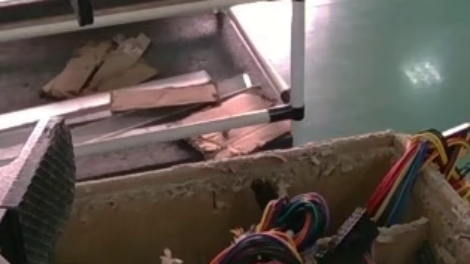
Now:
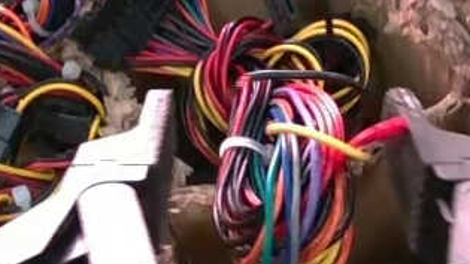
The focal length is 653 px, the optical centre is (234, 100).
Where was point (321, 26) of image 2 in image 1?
out of view
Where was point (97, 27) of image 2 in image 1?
[328, 256]
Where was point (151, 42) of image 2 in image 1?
out of view
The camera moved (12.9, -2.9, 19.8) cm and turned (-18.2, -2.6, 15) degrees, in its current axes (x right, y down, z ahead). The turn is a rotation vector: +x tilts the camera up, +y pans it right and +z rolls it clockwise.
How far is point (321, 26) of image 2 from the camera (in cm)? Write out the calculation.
Match in image 1: out of view, so can't triangulate
Depth: about 21.0 cm
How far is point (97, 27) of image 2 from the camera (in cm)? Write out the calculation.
Match in image 1: (328, 256)
Lens distortion: small
Corrected for the turn = (328, 256) rotated by (18.2, 2.6, -15) degrees = (366, 15)
Parallax in x = 366 - 97 = 269 px
Pixels from centre = 366 - 234 = 132 px
Depth = (focal length * move right - pixels from centre * move ahead) / parallax = (653 * 12.9 - 132 * 19.8) / 269 = (8423.7 - 2613.6) / 269 = 5810.1 / 269 = 21.6 cm
